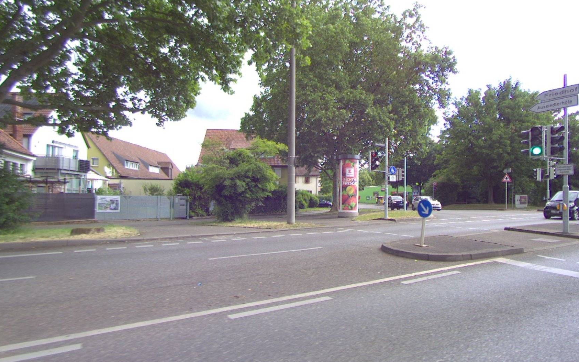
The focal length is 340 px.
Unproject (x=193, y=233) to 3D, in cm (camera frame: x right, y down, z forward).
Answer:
(-323, 171, 1137)

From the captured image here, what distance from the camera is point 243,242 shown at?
928 cm

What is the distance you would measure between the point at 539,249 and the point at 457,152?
1420 inches

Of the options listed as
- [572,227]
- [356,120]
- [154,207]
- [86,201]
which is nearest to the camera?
[572,227]

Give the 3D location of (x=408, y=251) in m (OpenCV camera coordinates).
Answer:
(2.58, 1.46, 7.33)

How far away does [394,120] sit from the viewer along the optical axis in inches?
1020

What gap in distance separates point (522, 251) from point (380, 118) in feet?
55.4

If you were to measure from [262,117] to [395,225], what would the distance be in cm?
1802

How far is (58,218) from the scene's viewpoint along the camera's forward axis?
61.6 ft

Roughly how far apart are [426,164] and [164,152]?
54824 mm

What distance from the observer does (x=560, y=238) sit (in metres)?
9.85

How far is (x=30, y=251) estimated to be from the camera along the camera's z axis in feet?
25.8

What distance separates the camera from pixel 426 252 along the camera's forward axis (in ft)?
23.6

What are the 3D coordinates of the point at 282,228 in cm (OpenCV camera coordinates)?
(-29, 176, 1312)

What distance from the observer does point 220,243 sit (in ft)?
29.6

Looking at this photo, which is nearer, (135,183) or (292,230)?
(292,230)

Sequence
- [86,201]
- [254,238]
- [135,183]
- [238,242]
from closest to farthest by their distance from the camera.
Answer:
1. [238,242]
2. [254,238]
3. [86,201]
4. [135,183]

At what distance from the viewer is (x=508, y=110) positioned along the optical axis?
140ft

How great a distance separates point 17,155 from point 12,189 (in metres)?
12.1

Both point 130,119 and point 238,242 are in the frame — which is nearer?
point 238,242

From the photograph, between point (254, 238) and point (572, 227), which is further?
point (572, 227)

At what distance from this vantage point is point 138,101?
1712 centimetres

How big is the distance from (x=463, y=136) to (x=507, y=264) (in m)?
40.1
